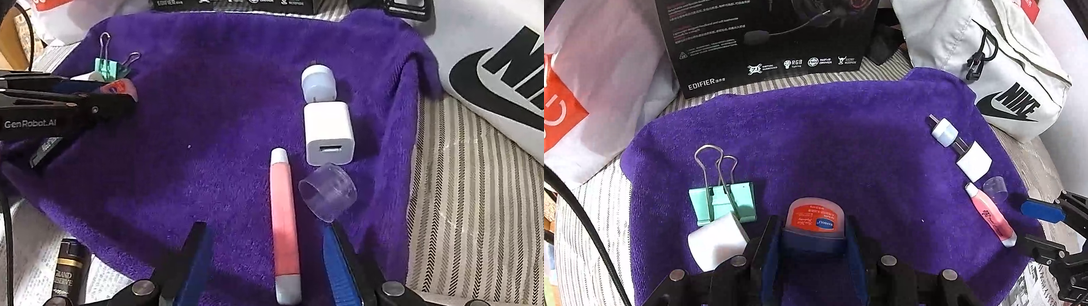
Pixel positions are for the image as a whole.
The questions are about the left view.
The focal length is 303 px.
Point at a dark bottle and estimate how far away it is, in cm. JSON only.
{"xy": [68, 271], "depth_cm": 15.5}
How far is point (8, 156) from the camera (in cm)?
20.0
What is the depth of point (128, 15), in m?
0.284
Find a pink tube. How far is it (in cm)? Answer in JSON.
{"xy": [285, 227], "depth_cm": 14.6}
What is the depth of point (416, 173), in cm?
17.3
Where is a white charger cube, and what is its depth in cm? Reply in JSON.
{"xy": [328, 134], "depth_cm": 16.1}
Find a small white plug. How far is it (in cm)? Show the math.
Pixel: (318, 82)
Edges: (301, 85), (335, 81)
Apparent size = sqrt((335 - 301)^2 + (85 - 81)^2) = 34 px
Real size: about 2.3 cm
Depth = focal length * real size / apparent size = 303 * 2.3 / 34 = 20.5 cm
